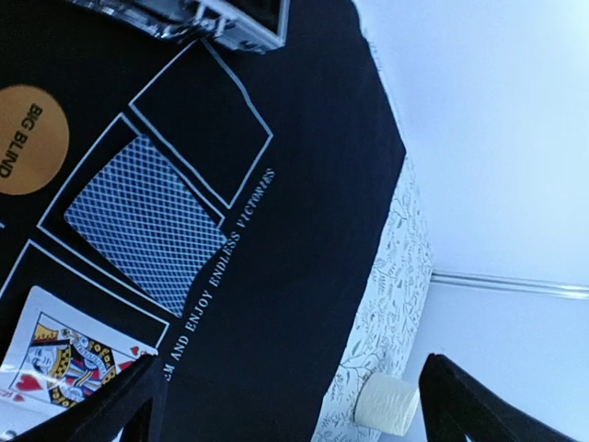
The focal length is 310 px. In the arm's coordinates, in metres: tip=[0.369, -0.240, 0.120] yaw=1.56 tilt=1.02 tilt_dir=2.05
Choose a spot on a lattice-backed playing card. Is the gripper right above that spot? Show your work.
Lattice-backed playing card: pixel (135, 212)
Where the gripper would land: (138, 309)
Error right in the picture ≈ 0.000 m
Error up in the picture ≈ 0.053 m
Picture right, in the arm's axes = (cos(yaw), sin(yaw)) = (cos(1.56), sin(1.56)) = (0.011, 1.000)
Picture up, in the arm's axes = (-sin(yaw), cos(yaw)) = (-1.000, 0.011)
Move = error right * picture right + error up * picture up = 0.000 * (0.011, 1.000) + 0.053 * (-1.000, 0.011) = (-0.053, 0.001) m
Target = tip + move = (0.369, -0.240) + (-0.053, 0.001) = (0.316, -0.239) m
Length of the move = sqrt((-0.053)^2 + 0.001^2) = 0.053 m
Lined up (within 0.02 m)? 0.053 >= 0.02, so no
